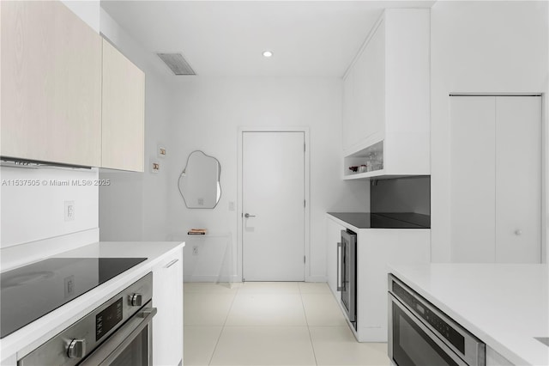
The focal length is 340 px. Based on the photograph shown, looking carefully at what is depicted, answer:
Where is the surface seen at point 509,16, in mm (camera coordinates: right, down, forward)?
(1815, -1280, 2590)

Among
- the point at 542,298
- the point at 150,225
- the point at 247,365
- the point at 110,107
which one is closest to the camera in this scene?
the point at 542,298

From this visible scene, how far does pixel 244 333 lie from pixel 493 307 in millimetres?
2211

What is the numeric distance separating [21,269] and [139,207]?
2.02 m

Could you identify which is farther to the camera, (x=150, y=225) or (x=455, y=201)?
(x=150, y=225)

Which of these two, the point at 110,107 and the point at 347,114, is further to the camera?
the point at 347,114

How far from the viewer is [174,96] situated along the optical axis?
14.0ft

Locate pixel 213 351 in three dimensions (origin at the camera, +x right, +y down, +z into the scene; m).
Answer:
(-0.45, 1.25, 2.49)

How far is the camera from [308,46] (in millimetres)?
3322

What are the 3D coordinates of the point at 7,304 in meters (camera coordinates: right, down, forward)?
(-0.81, 0.37, 1.02)

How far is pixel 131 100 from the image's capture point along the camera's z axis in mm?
1971

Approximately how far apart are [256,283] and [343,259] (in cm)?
150

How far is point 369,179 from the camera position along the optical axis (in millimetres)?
4172

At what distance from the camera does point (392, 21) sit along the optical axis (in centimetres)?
262

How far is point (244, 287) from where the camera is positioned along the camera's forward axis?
4.05 m

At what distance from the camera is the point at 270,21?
282 cm

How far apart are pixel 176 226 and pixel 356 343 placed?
2.60 m

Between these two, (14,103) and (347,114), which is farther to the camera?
(347,114)

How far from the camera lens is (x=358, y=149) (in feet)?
11.2

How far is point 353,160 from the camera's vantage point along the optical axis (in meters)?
4.09

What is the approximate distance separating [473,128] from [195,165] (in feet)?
9.96

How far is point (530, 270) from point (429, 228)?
3.97 ft

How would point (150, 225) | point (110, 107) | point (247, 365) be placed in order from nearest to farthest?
point (110, 107)
point (247, 365)
point (150, 225)
